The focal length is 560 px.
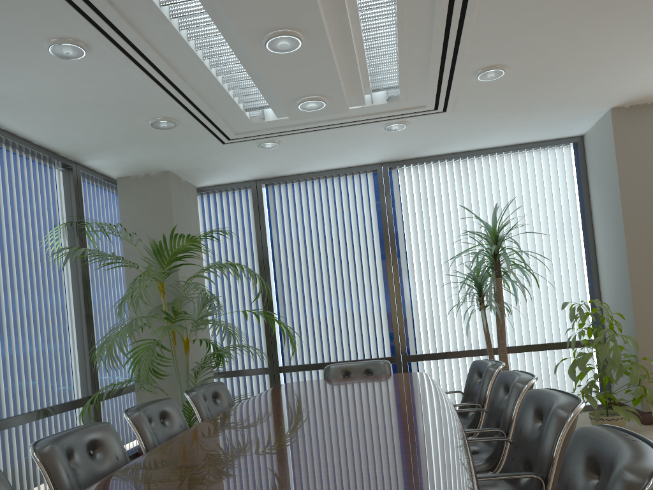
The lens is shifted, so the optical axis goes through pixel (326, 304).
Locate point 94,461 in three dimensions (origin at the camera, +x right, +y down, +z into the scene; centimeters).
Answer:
(-118, 80, 285)

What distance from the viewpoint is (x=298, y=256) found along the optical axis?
22.2ft

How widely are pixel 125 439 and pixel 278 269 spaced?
8.44 feet

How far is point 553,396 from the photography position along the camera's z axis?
8.14 feet

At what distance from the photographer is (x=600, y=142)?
18.9 ft

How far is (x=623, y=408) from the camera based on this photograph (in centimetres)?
501

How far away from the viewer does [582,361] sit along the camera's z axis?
5.01 m

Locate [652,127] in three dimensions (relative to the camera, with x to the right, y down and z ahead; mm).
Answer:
(3097, -1682, 5349)

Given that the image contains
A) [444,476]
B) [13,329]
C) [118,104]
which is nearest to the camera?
[444,476]

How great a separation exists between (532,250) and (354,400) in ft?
12.3

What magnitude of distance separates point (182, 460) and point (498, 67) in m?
3.57

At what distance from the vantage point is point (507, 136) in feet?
19.7

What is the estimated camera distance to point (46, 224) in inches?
199

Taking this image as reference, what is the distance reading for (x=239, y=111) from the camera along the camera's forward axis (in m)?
4.57

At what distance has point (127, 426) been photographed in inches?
245

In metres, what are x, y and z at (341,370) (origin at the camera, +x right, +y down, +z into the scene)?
(0.14, 0.62, 5.34)

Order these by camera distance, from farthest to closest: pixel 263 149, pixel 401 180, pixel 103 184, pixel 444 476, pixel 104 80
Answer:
pixel 401 180
pixel 103 184
pixel 263 149
pixel 104 80
pixel 444 476

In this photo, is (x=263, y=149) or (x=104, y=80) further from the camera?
(x=263, y=149)

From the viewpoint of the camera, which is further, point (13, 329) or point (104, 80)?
point (13, 329)

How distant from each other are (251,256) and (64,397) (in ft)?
8.93

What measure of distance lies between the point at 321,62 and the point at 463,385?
13.9 ft

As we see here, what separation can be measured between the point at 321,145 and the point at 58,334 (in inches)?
122

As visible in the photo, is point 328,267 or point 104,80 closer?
point 104,80
